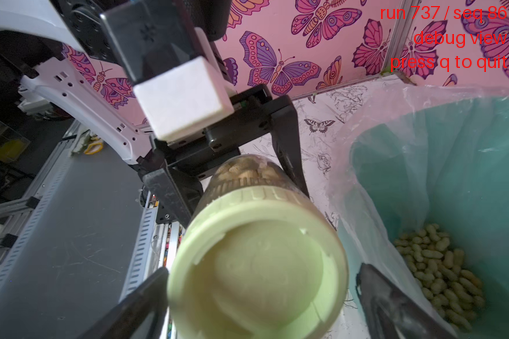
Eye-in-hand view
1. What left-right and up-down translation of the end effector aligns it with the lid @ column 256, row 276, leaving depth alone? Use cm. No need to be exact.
Left by 0 centimeters and up by 1 centimeter.
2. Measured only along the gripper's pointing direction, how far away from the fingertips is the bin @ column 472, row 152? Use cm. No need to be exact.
16 centimeters.
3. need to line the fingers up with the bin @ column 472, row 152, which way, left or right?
Right.
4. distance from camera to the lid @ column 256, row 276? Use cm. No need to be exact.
9 centimeters.
